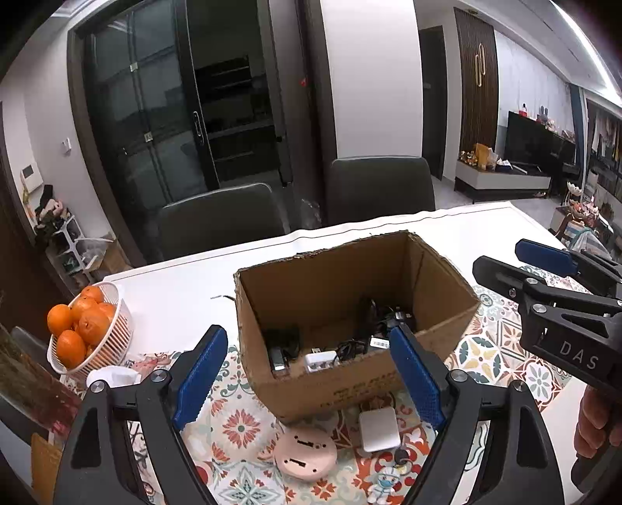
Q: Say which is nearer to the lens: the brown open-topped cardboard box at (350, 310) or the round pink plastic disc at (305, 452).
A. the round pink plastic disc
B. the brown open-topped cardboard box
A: A
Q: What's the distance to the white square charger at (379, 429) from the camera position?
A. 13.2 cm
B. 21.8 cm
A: B
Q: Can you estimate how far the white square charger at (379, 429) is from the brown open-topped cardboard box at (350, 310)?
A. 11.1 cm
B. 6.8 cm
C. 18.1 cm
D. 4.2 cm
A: C
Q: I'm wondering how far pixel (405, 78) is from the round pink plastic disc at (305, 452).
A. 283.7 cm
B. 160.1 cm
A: B
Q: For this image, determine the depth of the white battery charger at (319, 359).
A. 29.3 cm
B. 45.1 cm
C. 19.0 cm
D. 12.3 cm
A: A
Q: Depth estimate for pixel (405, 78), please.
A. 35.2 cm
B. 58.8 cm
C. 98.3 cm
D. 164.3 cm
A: C
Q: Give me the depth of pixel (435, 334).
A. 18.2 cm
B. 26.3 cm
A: A
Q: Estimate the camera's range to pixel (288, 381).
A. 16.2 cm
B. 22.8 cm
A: A
